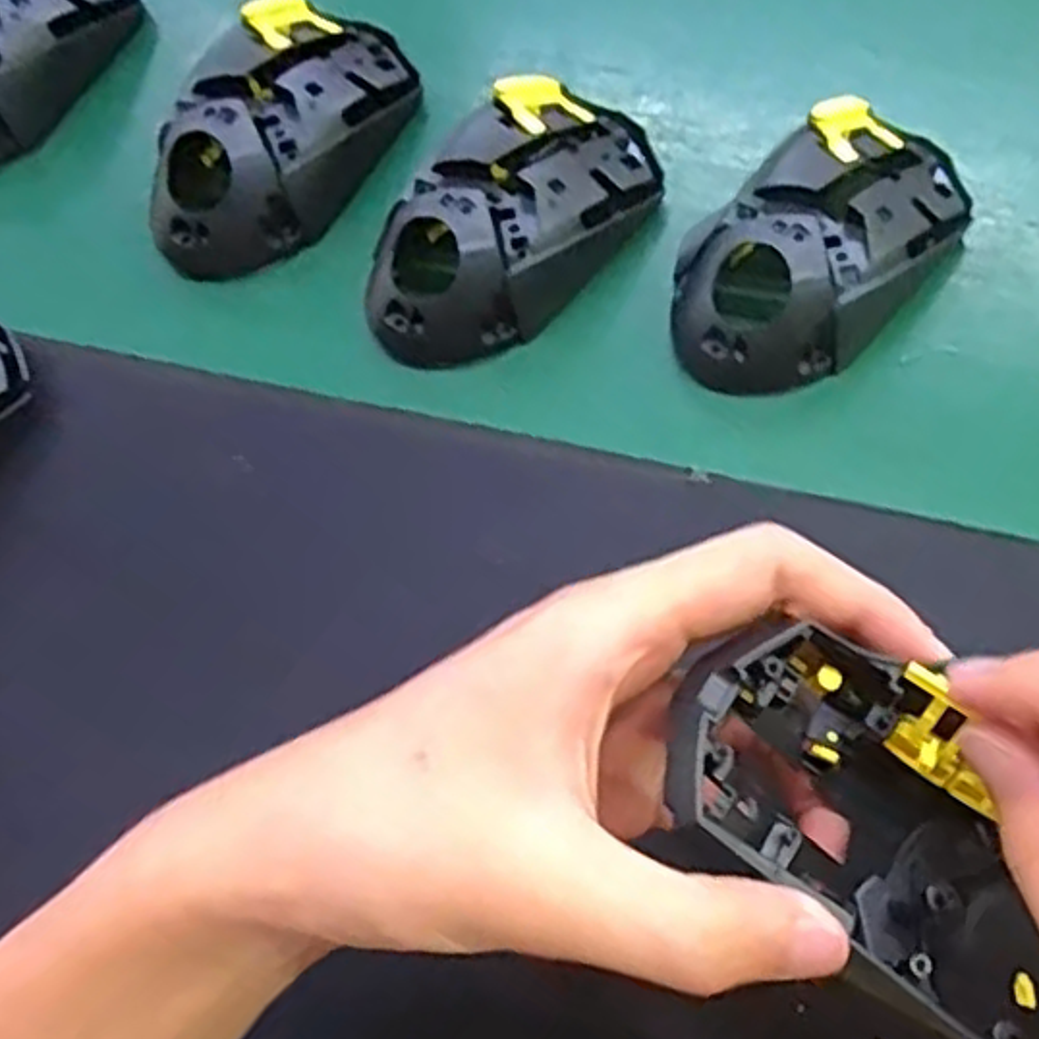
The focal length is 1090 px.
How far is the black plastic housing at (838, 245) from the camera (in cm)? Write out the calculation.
Endpoints: (929, 139), (692, 378)
Actual span ≈ 11.3 cm
Span in the image = √((929 - 692)² + (378 - 139)²) = 337 px
Distance = focal length × actual span / span in the image = 1090 × 11.3 / 337 = 36.5 cm
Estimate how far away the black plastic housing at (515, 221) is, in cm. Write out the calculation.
Endpoints: (611, 108), (397, 361)
Actual span ≈ 11.2 cm
Span in the image = √((611 - 397)² + (361 - 108)²) = 331 px
Distance = focal length × actual span / span in the image = 1090 × 11.2 / 331 = 36.9 cm
